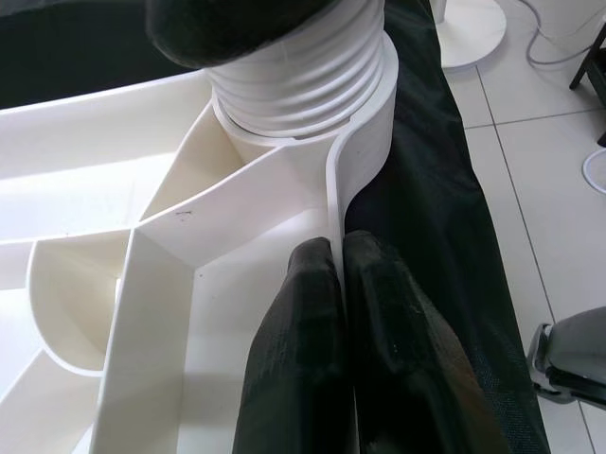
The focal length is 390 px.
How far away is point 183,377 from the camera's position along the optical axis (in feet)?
0.429

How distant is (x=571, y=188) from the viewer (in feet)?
2.671

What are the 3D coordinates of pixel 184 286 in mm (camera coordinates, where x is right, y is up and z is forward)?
(-46, -22, 143)

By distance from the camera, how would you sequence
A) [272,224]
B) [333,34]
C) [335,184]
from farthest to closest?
[272,224], [335,184], [333,34]

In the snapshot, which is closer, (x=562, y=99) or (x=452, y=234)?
(x=452, y=234)

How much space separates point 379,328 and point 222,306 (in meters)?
0.090

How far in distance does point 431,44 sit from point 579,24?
3.395ft

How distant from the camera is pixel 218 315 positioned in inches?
5.47

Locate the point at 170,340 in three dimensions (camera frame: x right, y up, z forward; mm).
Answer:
(-46, -38, 130)

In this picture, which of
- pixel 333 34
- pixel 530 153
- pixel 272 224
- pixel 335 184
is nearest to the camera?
pixel 333 34

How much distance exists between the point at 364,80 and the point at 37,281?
0.124m

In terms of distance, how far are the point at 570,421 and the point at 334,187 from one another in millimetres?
788

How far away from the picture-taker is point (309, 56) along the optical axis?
0.078m

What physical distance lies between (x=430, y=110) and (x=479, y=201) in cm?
4.2

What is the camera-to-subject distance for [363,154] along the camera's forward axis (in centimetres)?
11.2

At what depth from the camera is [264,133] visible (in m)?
0.106

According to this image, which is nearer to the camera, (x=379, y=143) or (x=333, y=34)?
(x=333, y=34)

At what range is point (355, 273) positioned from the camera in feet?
0.238

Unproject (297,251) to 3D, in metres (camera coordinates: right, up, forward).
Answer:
(-0.003, -0.006, 0.099)

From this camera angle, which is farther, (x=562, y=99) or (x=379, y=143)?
(x=562, y=99)

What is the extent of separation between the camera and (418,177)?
13.9cm

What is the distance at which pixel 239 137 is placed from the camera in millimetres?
108

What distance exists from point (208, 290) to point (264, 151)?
6.1 centimetres
